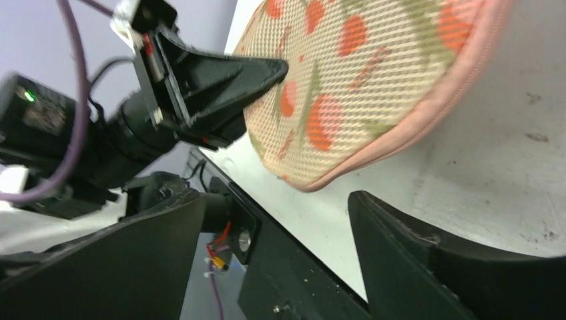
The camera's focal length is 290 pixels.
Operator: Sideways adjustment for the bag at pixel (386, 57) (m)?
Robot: right by 0.046
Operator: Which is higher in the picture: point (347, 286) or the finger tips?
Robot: the finger tips
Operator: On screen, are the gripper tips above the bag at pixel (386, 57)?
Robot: no
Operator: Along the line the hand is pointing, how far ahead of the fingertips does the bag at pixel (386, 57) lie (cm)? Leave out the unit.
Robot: 2.6
